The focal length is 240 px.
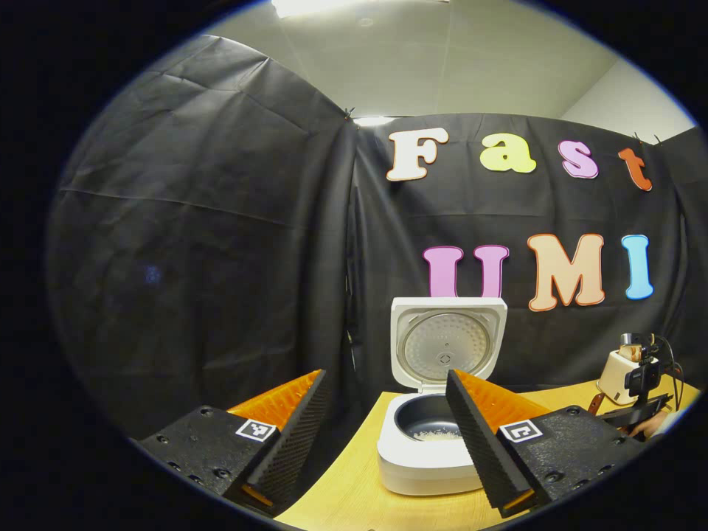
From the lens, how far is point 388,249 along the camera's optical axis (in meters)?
0.894

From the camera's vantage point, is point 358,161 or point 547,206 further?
point 358,161

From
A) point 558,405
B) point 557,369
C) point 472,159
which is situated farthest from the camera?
point 472,159

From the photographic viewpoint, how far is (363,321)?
2.895 ft

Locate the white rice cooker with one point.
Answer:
(428,464)

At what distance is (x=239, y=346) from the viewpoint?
0.471m

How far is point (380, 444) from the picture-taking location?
0.904ft

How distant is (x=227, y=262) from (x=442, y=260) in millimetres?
694

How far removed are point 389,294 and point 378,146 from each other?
0.782 metres

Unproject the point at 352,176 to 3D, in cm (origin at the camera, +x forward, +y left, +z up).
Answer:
(96.2, 1.5, 43.8)

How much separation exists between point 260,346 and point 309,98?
95.5 centimetres

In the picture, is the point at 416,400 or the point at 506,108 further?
the point at 506,108

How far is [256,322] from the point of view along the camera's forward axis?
0.529m

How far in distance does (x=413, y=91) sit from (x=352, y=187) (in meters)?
0.775

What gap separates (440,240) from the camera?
0.813 meters

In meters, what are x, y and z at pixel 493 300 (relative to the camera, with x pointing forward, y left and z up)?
(0.389, -0.265, -0.077)

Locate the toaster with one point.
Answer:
(616,372)

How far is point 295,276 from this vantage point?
26.56 inches

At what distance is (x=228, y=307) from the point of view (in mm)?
459
